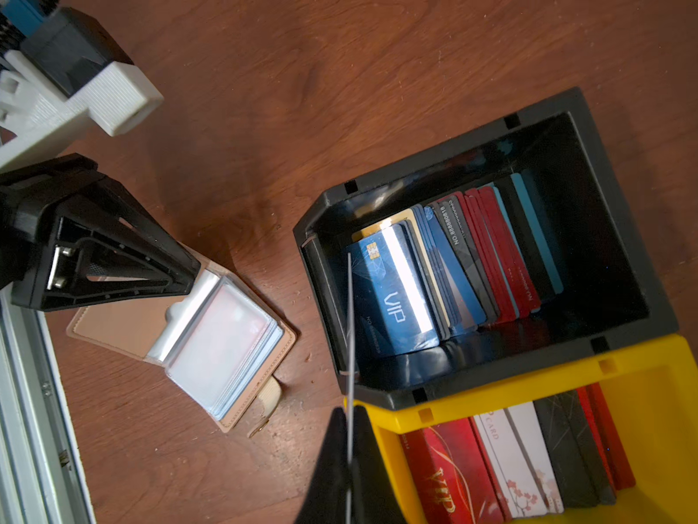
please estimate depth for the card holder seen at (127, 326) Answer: 25.5 cm
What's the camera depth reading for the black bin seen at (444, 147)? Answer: 15.7 cm
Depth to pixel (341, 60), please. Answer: 25.3 cm
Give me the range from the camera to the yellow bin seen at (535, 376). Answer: 14.6 cm
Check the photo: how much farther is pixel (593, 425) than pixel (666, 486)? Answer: 2.8 cm
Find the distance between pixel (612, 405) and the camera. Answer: 19.4 cm
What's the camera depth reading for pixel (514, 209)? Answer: 21.3 cm
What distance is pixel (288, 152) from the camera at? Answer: 26.0 cm
